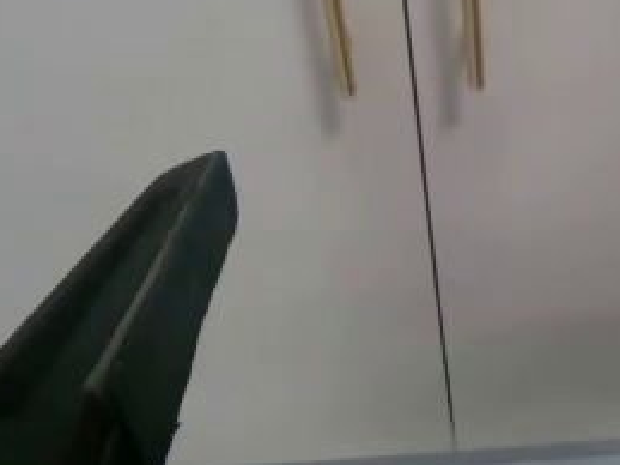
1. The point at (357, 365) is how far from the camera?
Approximately 772 mm.
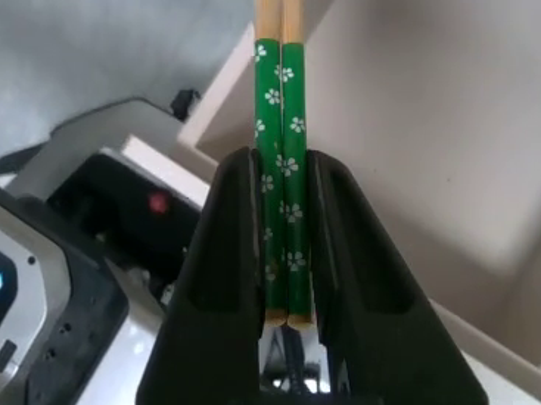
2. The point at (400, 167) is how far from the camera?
Approximately 518 mm.
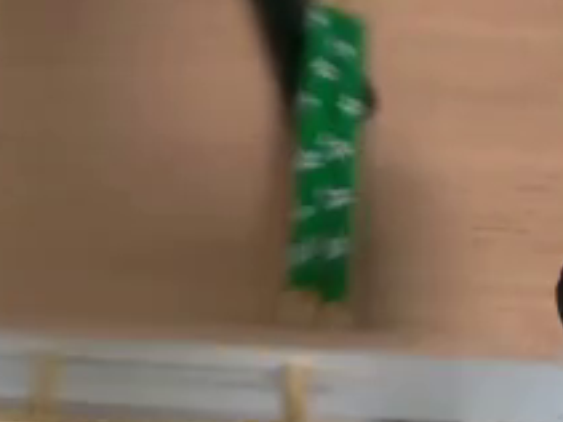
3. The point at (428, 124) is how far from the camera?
Approximately 223 mm.
